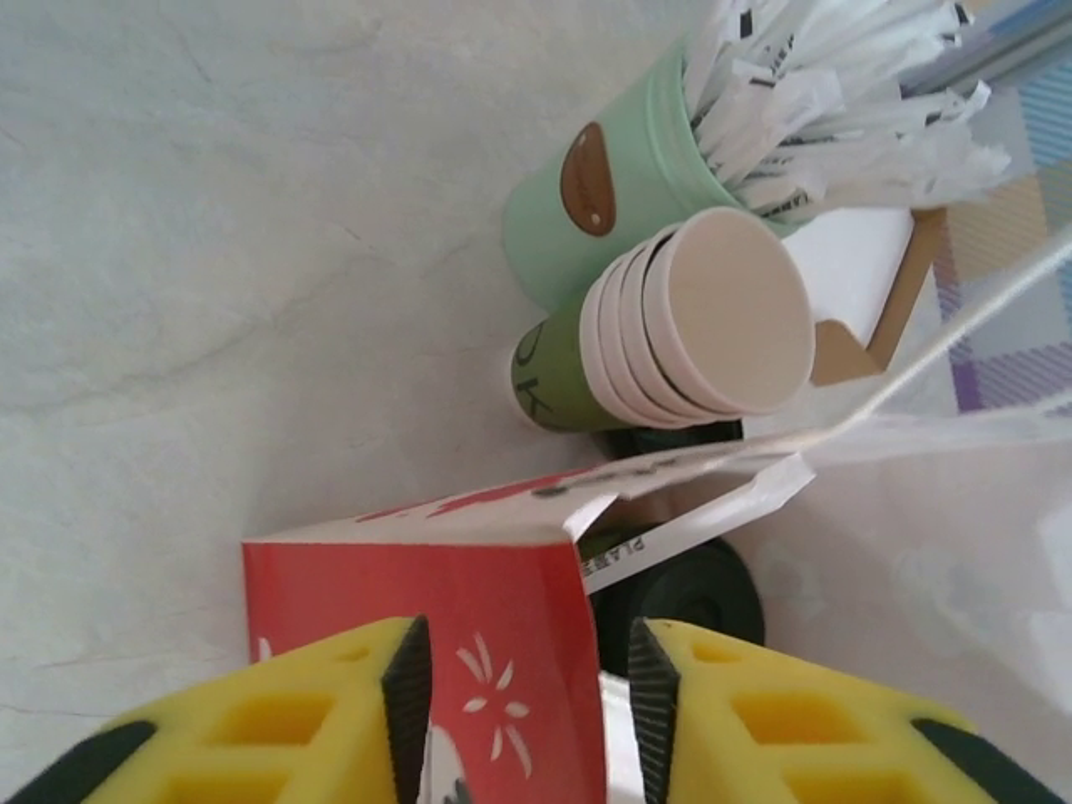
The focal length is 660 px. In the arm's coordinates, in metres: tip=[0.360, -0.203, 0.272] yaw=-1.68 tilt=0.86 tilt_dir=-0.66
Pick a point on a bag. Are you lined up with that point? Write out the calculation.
Bag: at (503, 603)
Where the gripper would land if lowered vertically: (532, 653)
Error right in the picture ≈ 0.000 m
Error up in the picture ≈ 0.006 m
Picture right, in the arm's axes = (cos(yaw), sin(yaw)) = (cos(-1.68), sin(-1.68)) = (-0.109, -0.994)
Picture up, in the arm's axes = (-sin(yaw), cos(yaw)) = (0.994, -0.109)
Move = error right × picture right + error up × picture up = 0.000 × (-0.109, -0.994) + 0.006 × (0.994, -0.109) = (0.006, -0.001) m
Goal = tip + move = (0.360, -0.203) + (0.006, -0.001) = (0.366, -0.204) m
Length of the move = √(0.006² + (-0.001)²) = 0.006 m
Lined up (within 0.02 m)? 0.006 < 0.02, so yes
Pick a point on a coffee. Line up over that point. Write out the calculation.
Coffee: at (550, 382)
Where the gripper would land if lowered vertically: (532, 653)
Error right in the picture ≈ 0.125 m
Error up in the picture ≈ 0.103 m
Picture right, in the arm's axes = (cos(yaw), sin(yaw)) = (cos(-1.68), sin(-1.68)) = (-0.109, -0.994)
Picture up, in the arm's axes = (-sin(yaw), cos(yaw)) = (0.994, -0.109)
Move = error right × picture right + error up × picture up = 0.125 × (-0.109, -0.994) + 0.103 × (0.994, -0.109) = (0.089, -0.135) m
Goal = tip + move = (0.360, -0.203) + (0.089, -0.135) = (0.449, -0.338) m
Length of the move = √(0.089² + (-0.135)²) = 0.162 m
Lined up to begin with (within 0.02 m)? 0.162 ≥ 0.02, so no
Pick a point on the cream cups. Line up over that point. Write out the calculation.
Cream cups: at (704, 320)
Where the gripper would land if lowered vertically: (532, 653)
Error right in the picture ≈ 0.168 m
Error up in the picture ≈ 0.122 m
Picture right, in the arm's axes = (cos(yaw), sin(yaw)) = (cos(-1.68), sin(-1.68)) = (-0.109, -0.994)
Picture up, in the arm's axes = (-sin(yaw), cos(yaw)) = (0.994, -0.109)
Move = error right × picture right + error up × picture up = 0.168 × (-0.109, -0.994) + 0.122 × (0.994, -0.109) = (0.103, -0.180) m
Goal = tip + move = (0.360, -0.203) + (0.103, -0.180) = (0.463, -0.383) m
Length of the move = √(0.103² + (-0.180)²) = 0.207 m
Lined up to begin with (within 0.02 m)? 0.207 ≥ 0.02, so no
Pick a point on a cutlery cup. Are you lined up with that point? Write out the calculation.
Cutlery cup: at (620, 185)
Where the gripper would land if lowered vertically: (532, 653)
Error right in the picture ≈ 0.132 m
Error up in the picture ≈ 0.189 m
Picture right, in the arm's axes = (cos(yaw), sin(yaw)) = (cos(-1.68), sin(-1.68)) = (-0.109, -0.994)
Picture up, in the arm's axes = (-sin(yaw), cos(yaw)) = (0.994, -0.109)
Move = error right × picture right + error up × picture up = 0.132 × (-0.109, -0.994) + 0.189 × (0.994, -0.109) = (0.173, -0.152) m
Goal = tip + move = (0.360, -0.203) + (0.173, -0.152) = (0.533, -0.355) m
Length of the move = √(0.173² + (-0.152)²) = 0.230 m
Lined up (within 0.02 m)? 0.230 ≥ 0.02, so no
